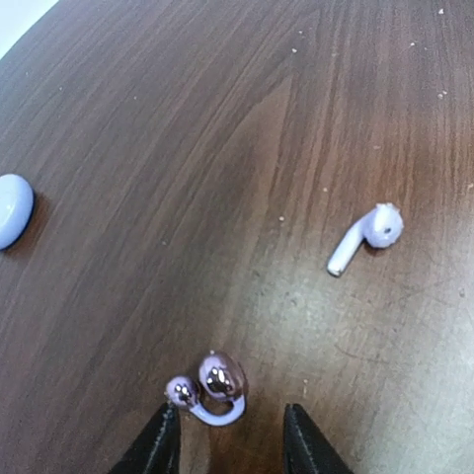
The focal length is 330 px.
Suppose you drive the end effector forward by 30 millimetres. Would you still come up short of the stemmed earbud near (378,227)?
Yes

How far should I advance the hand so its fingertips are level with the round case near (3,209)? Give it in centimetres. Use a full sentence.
To be level with the round case near (3,209), the gripper must still advance 9.4 centimetres.

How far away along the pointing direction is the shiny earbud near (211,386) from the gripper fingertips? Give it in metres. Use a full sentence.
The axial distance from the jaws to the shiny earbud near (211,386) is 0.014 metres.

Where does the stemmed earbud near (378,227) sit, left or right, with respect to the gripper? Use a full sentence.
The stemmed earbud near (378,227) is positioned to the gripper's right.

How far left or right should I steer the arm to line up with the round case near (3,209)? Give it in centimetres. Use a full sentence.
Lining my fingers up with the round case near (3,209) takes a sideways move of 13.4 centimetres left.

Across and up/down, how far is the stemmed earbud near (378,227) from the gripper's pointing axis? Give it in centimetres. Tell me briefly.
Move the gripper 5.2 centimetres right and 4.8 centimetres up.

